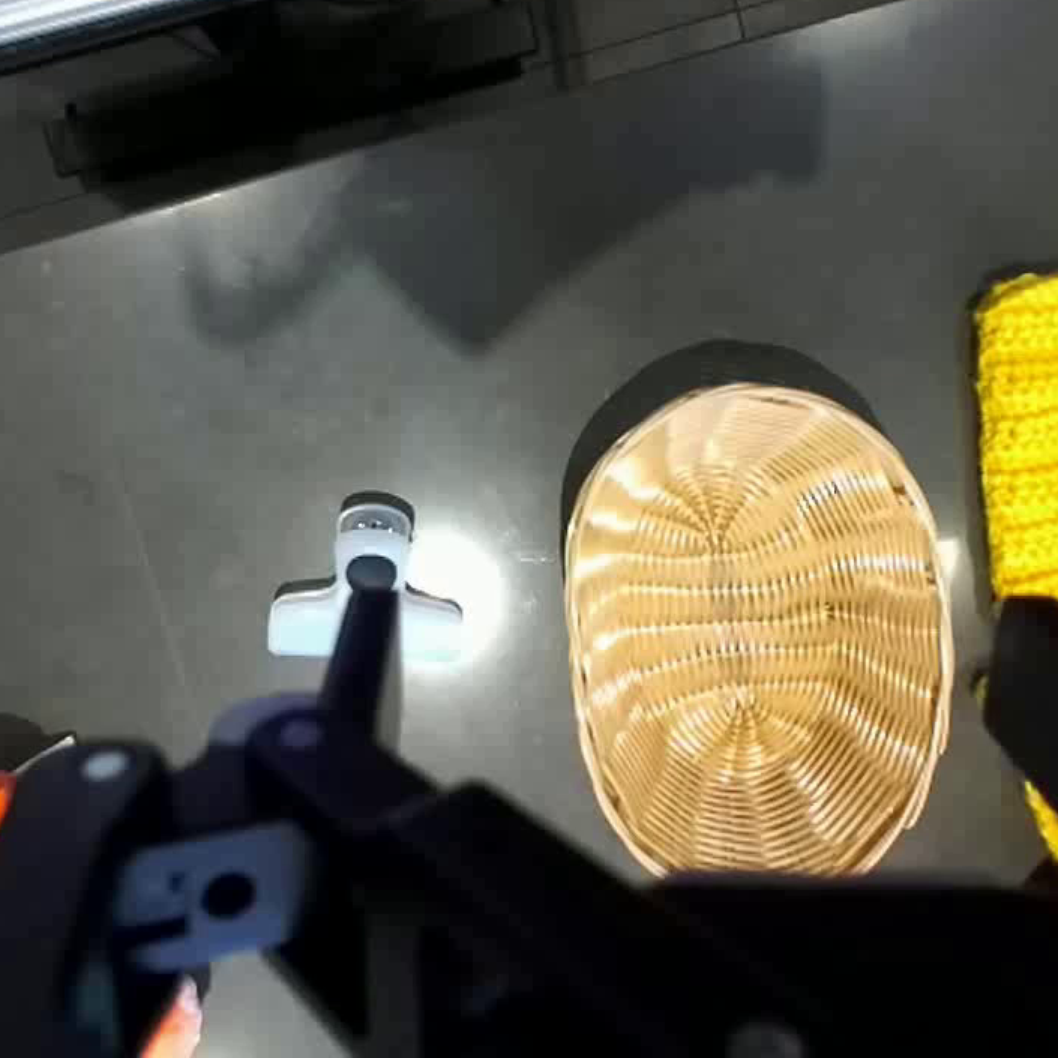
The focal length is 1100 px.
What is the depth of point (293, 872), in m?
0.114
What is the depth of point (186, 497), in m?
0.500
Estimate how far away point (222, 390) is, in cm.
49.3
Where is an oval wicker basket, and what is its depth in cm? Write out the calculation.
Location: (754, 583)
Edge pixels: (571, 636), (949, 622)
Span in pixels = √((949 - 571)² + (636 - 622)²) = 378 px
Physical span ≈ 15.8 cm
Distance from the camera = focal length × physical span / span in pixels = 1100 × 15.8 / 378 = 46.0 cm
